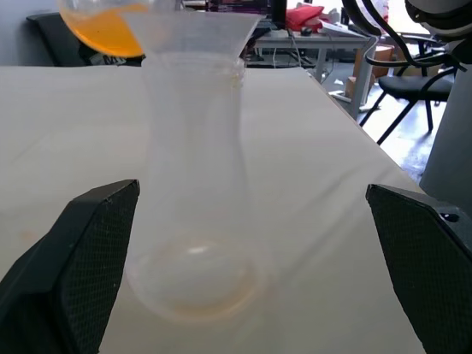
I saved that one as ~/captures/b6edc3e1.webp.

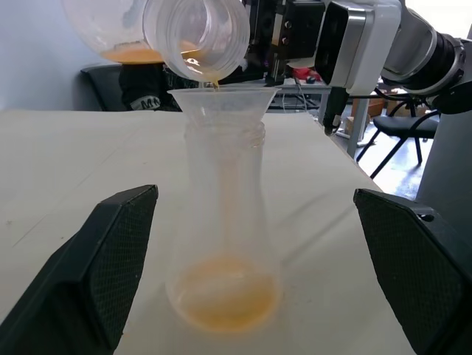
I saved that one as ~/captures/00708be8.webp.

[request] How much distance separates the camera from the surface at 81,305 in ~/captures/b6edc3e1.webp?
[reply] 6.4 cm, roughly.
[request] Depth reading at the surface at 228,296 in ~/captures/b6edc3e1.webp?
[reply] Somewhere near 19.7 cm.
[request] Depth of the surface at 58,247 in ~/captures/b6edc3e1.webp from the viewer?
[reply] 6.2 cm from the camera.
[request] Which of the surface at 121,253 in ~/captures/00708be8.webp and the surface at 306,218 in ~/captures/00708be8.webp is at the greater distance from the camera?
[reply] The surface at 306,218 in ~/captures/00708be8.webp is the more distant one.
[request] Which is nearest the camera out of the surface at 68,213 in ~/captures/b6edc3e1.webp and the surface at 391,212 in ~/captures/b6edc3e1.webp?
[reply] Pretty sure it's the surface at 68,213 in ~/captures/b6edc3e1.webp.
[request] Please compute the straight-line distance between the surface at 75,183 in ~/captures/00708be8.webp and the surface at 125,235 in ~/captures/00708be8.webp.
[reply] It comes to 35.9 cm.
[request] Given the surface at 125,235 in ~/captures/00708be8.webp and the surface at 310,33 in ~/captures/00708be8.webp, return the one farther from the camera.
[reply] the surface at 310,33 in ~/captures/00708be8.webp
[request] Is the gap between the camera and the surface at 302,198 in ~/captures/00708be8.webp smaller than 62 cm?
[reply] Yep
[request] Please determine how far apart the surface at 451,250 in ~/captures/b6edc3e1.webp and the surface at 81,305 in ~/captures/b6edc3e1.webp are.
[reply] Around 7.4 cm.
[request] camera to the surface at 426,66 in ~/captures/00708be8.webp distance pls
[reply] Approximately 26.8 cm.
